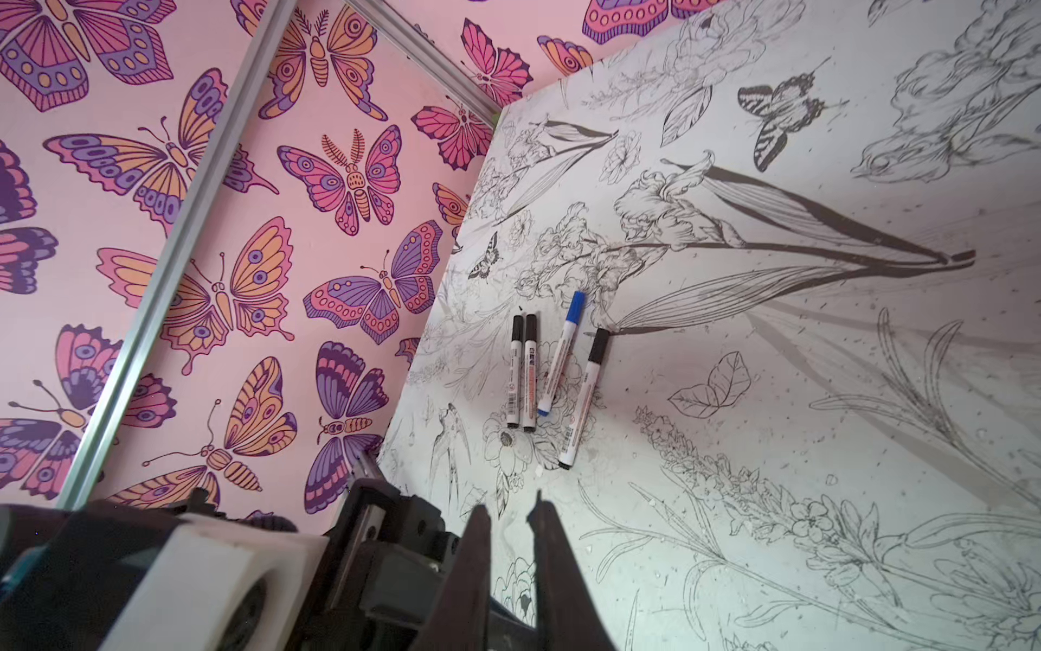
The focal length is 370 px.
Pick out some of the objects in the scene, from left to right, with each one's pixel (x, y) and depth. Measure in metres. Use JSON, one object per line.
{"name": "black capped marker", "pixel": [513, 408], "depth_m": 0.443}
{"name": "black capped marker", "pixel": [529, 406], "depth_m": 0.423}
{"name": "black capped marker", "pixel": [566, 458], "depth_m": 0.359}
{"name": "blue capped marker", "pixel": [573, 318], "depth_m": 0.414}

